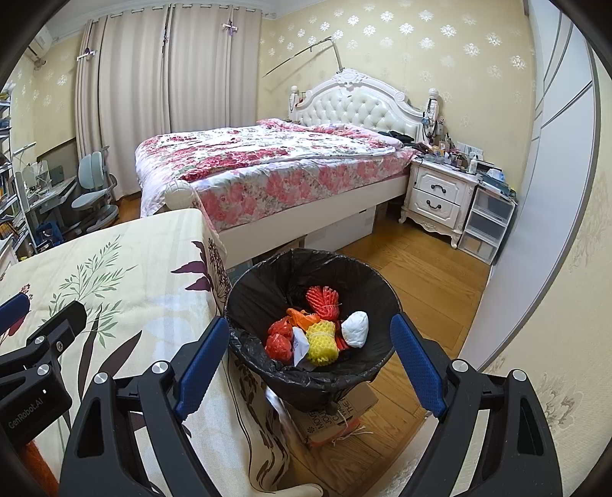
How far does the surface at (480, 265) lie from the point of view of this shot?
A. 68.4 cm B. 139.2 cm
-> B.
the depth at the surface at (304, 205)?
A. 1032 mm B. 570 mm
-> A.
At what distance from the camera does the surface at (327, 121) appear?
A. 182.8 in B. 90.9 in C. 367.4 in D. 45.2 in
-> B.
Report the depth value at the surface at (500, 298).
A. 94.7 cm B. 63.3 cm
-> B.
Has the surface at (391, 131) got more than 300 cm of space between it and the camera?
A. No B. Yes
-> A.
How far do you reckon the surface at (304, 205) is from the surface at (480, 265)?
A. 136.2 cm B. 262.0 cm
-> A.
